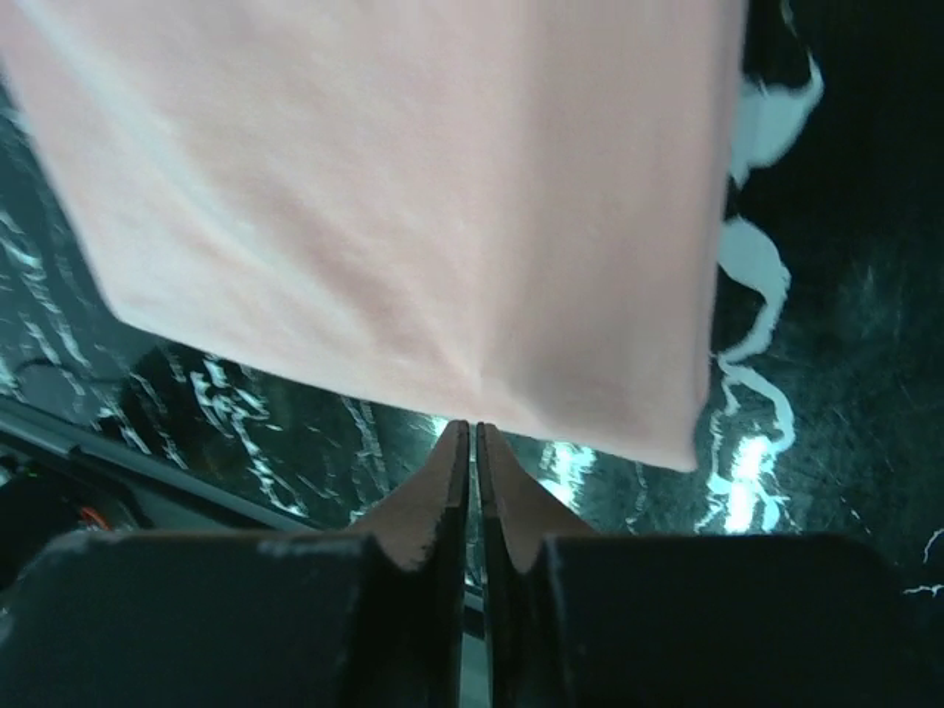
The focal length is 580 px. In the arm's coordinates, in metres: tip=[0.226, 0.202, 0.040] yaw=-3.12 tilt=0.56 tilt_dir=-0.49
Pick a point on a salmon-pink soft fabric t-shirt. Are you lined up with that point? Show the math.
Salmon-pink soft fabric t-shirt: pixel (444, 207)
Going straight down, the gripper lands at: (515, 381)
Error right in the picture ≈ -0.023 m
Error up in the picture ≈ 0.047 m
Picture right, in the arm's axes = (cos(yaw), sin(yaw)) = (cos(-3.12), sin(-3.12)) = (-1.000, -0.022)
Picture up, in the arm's axes = (-sin(yaw), cos(yaw)) = (0.022, -1.000)
Move = error right × picture right + error up × picture up = -0.023 × (-1.000, -0.022) + 0.047 × (0.022, -1.000) = (0.024, -0.046) m
Target = tip + move = (0.226, 0.202) + (0.024, -0.046) = (0.250, 0.156) m
Length of the move = √(0.024² + (-0.046)²) = 0.052 m
Lined up (within 0.02 m)? 0.052 ≥ 0.02, so no
